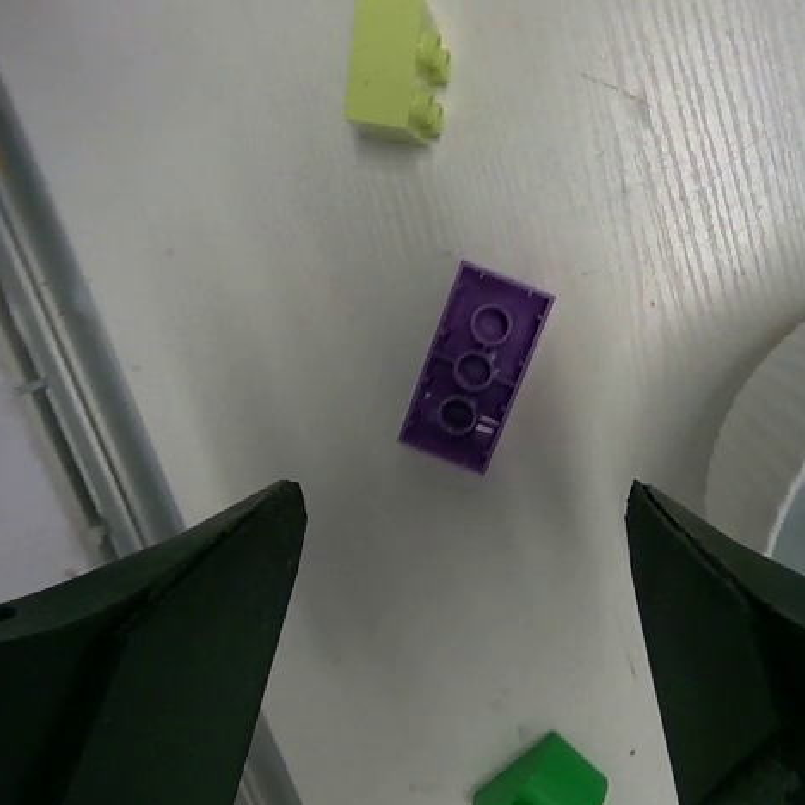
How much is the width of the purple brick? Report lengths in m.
0.031 metres
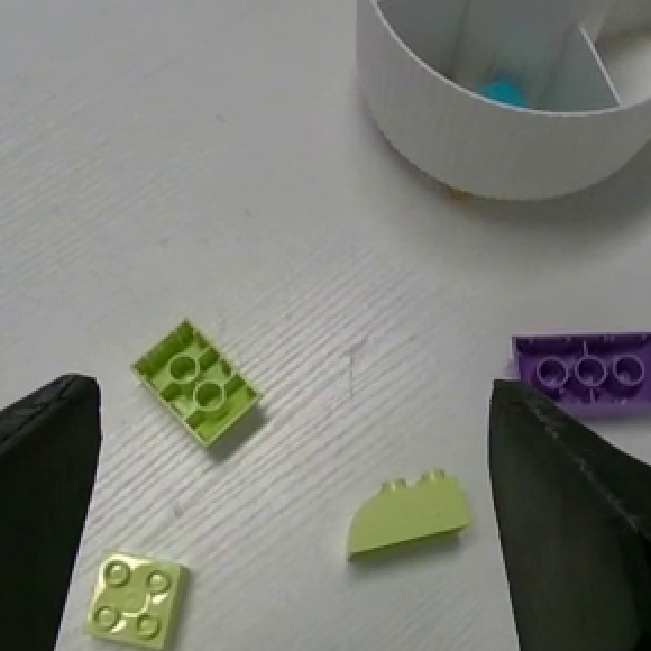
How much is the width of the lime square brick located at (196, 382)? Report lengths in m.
0.031 metres
